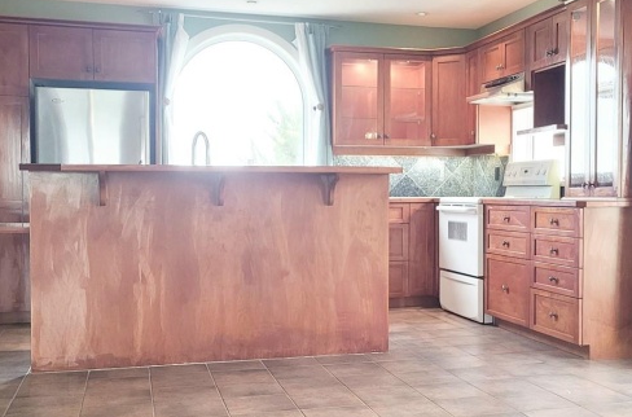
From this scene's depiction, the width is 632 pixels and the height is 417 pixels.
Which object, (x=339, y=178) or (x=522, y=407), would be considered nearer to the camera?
(x=522, y=407)

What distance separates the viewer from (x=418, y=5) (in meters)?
6.51

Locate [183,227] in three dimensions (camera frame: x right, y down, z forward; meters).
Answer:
(-0.76, 0.11, 4.44)

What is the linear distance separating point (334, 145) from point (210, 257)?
2689 mm

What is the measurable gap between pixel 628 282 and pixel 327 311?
186 centimetres

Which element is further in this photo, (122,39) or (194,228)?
(122,39)

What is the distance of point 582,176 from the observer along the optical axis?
4879 millimetres

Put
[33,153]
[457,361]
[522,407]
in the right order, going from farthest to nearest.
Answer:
1. [33,153]
2. [457,361]
3. [522,407]

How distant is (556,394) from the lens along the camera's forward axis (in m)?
3.60

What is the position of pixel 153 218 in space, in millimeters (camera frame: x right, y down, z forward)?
(-915, 56, 4394)

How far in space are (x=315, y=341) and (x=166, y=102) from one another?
2.88 metres

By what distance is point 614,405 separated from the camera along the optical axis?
3.36 m

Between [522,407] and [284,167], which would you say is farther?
[284,167]

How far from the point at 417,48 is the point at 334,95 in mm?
975

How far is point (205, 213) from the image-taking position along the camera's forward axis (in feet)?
14.6

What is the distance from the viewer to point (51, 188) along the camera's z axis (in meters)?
4.30

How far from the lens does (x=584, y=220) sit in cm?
439

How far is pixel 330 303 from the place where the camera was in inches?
183

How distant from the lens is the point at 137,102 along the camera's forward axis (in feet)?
20.2

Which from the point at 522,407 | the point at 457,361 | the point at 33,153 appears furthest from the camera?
the point at 33,153

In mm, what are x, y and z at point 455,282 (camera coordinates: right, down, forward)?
(1144, 610, 6122)

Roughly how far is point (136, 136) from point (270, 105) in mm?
1418

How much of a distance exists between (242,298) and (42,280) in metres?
1.10
